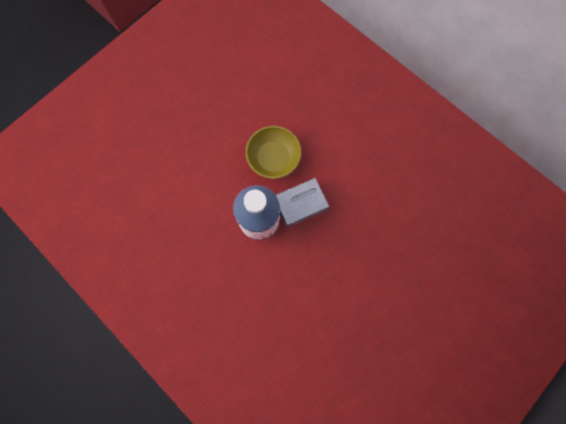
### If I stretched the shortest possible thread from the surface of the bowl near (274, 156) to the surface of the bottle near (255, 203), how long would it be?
About 4 centimeters.

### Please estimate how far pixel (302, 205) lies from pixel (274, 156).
About 11 centimeters.

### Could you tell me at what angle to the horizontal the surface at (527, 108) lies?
About 90 deg.

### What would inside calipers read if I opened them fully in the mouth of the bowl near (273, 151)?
About 9 centimeters.

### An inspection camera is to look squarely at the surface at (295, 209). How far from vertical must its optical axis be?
About 0 deg.

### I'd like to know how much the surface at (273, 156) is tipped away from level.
About 0 deg.

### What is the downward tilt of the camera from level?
About 78 deg.

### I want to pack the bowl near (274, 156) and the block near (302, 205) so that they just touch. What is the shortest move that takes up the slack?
About 3 centimeters.

